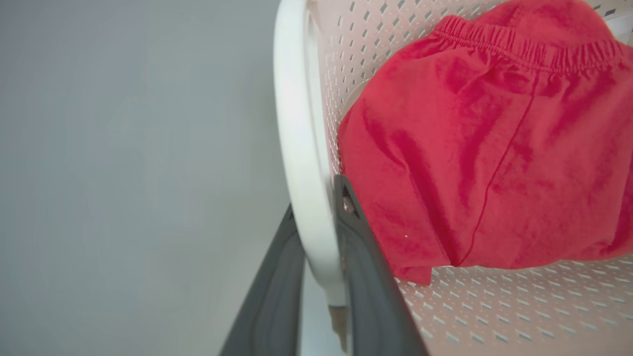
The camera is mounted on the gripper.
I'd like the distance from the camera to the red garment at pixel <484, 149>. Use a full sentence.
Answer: The red garment at pixel <484, 149> has a depth from the camera of 5.9 in.
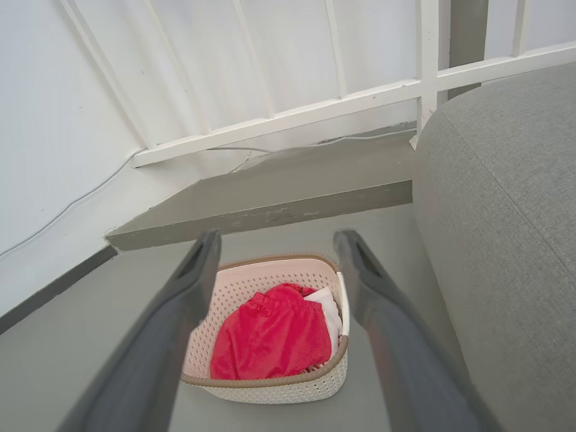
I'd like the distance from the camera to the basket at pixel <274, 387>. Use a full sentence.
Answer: The basket at pixel <274, 387> has a depth from the camera of 15.8 in.
